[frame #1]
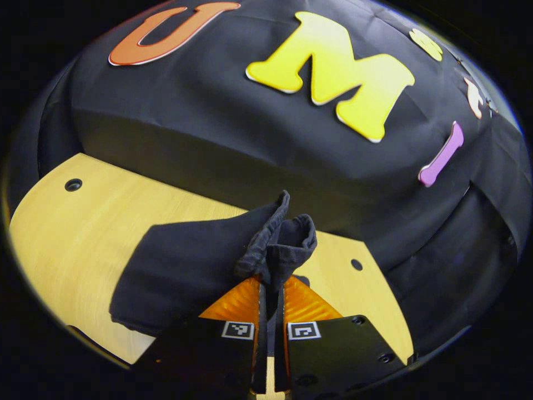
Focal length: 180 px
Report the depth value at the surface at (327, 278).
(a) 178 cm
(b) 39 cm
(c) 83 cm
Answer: (b) 39 cm
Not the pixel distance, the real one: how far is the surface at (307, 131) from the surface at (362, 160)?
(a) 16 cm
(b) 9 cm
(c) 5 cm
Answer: (a) 16 cm
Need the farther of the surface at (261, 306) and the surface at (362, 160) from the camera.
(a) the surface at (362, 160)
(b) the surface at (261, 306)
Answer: (a) the surface at (362, 160)
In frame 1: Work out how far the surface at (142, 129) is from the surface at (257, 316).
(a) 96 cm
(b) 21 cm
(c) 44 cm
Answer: (c) 44 cm
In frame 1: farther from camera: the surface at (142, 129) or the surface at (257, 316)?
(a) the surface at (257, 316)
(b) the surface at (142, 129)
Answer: (b) the surface at (142, 129)
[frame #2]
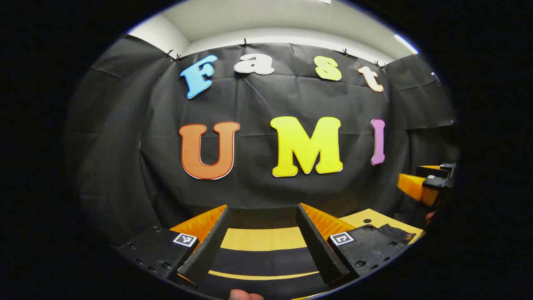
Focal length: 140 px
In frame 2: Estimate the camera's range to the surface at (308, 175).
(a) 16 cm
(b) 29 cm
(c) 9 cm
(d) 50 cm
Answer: (d) 50 cm
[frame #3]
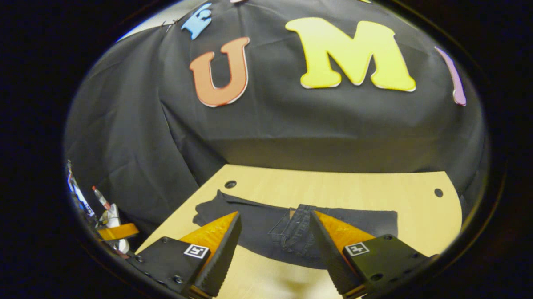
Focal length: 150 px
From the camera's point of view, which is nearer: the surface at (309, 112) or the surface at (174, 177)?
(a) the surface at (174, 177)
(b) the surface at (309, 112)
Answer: (b) the surface at (309, 112)
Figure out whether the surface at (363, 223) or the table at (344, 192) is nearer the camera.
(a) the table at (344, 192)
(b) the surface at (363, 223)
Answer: (b) the surface at (363, 223)
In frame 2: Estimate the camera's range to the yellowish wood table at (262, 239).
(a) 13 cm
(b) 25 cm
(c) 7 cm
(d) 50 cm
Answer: (d) 50 cm
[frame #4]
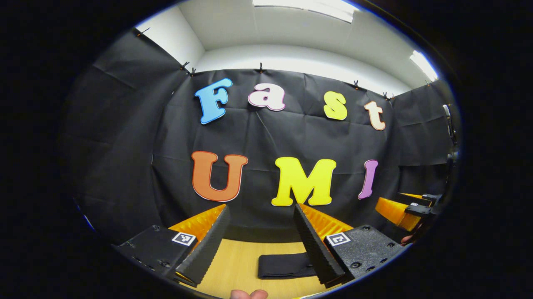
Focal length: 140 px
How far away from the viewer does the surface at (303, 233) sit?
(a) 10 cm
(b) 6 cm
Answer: (a) 10 cm
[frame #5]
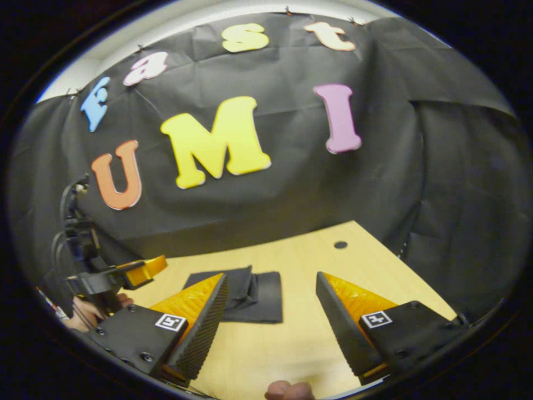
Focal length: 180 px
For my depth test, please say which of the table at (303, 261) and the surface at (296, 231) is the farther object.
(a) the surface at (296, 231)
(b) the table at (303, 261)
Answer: (a) the surface at (296, 231)
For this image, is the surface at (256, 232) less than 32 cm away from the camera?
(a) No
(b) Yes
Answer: (a) No
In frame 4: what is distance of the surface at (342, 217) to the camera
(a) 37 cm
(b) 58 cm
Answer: (b) 58 cm
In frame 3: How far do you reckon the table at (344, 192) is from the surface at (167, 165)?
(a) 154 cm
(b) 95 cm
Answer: (b) 95 cm
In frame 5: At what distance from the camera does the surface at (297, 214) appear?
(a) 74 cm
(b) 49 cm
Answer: (a) 74 cm
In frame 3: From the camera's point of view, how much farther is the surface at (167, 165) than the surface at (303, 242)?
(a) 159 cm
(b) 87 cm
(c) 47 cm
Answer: (c) 47 cm
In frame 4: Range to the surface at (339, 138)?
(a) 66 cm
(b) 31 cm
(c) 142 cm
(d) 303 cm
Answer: (a) 66 cm
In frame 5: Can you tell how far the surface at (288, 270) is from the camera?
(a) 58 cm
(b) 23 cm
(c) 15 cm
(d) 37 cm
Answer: (a) 58 cm
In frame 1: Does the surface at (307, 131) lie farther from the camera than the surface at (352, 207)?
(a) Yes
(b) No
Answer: (b) No
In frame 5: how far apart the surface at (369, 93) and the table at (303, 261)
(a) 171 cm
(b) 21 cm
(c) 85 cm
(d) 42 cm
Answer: (c) 85 cm
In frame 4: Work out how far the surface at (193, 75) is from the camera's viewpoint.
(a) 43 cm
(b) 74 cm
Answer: (b) 74 cm
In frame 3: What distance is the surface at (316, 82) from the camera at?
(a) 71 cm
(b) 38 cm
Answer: (b) 38 cm
